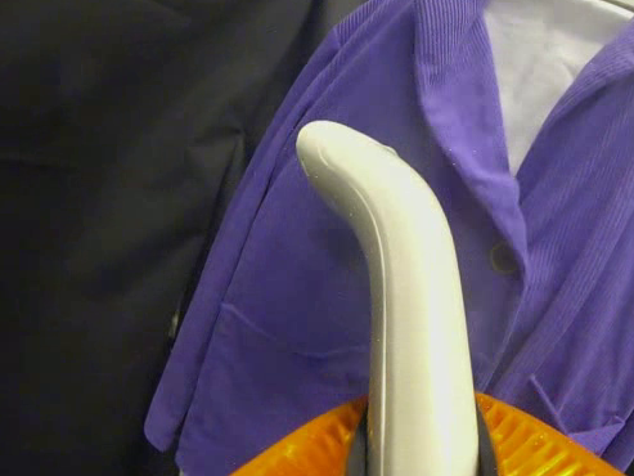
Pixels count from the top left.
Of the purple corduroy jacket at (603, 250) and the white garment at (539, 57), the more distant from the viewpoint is the white garment.
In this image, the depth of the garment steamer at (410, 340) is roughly 11.8cm.
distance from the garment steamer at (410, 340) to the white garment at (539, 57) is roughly 28.7cm
